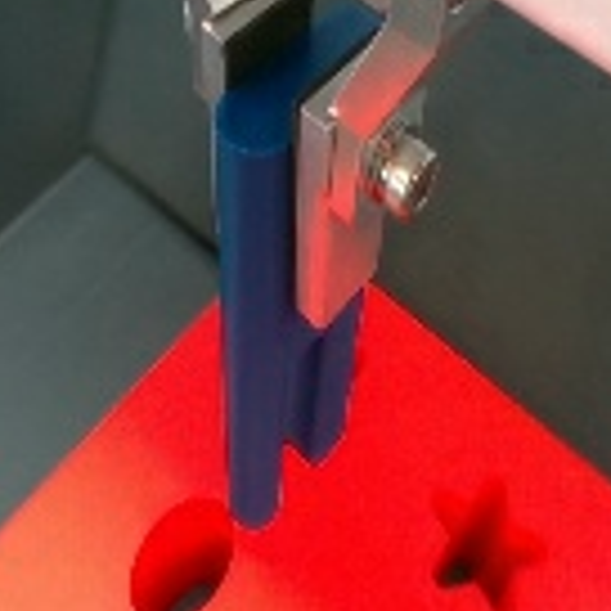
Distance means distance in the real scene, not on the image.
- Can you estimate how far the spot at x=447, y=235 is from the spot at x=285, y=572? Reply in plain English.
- I'd say 5.1 inches.
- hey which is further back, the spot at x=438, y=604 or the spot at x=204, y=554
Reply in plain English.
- The spot at x=204, y=554 is further away.
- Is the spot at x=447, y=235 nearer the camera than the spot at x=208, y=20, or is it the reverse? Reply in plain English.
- The spot at x=208, y=20 is nearer the lens.
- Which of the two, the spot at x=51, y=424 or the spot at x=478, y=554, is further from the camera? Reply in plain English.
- The spot at x=51, y=424 sits farther back.
